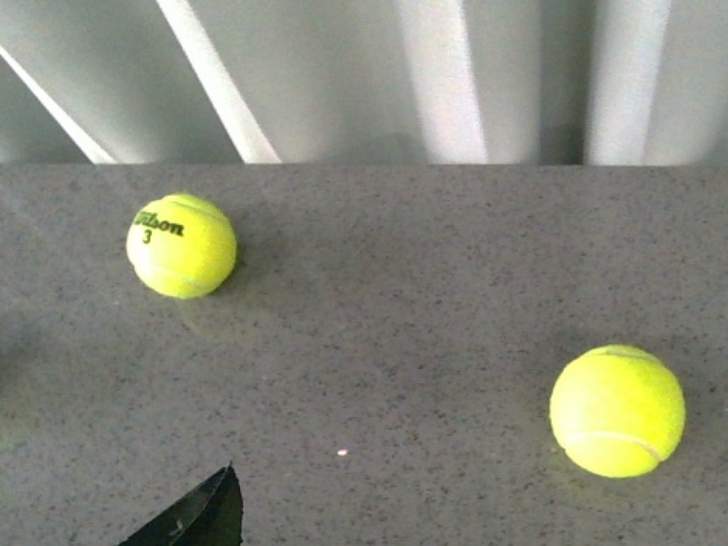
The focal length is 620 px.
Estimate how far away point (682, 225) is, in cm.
42.3
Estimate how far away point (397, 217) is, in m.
0.467
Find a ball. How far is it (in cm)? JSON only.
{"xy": [615, 405], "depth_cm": 29.8}
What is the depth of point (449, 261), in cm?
43.7
